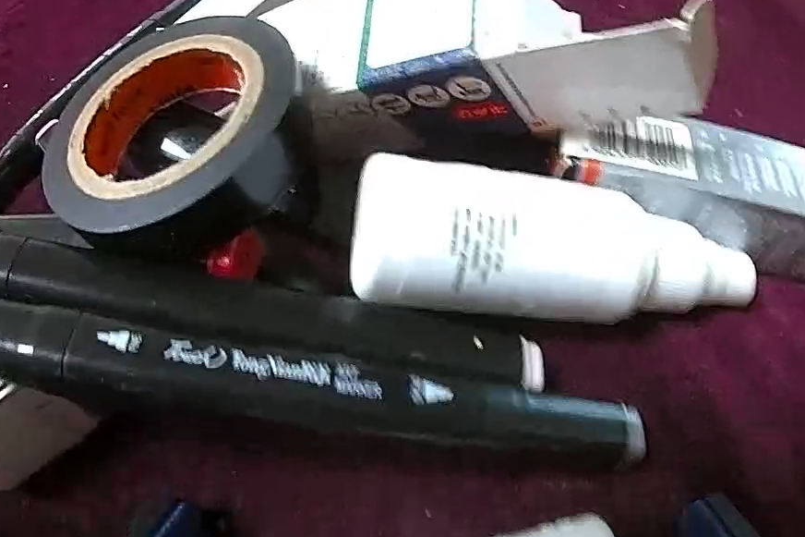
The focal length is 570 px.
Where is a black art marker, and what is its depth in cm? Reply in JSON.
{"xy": [78, 355], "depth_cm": 8.3}
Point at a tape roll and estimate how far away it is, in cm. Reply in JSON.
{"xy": [253, 172], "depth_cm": 9.6}
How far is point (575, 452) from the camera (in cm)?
10.5
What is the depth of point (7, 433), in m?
0.094
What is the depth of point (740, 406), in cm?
12.0
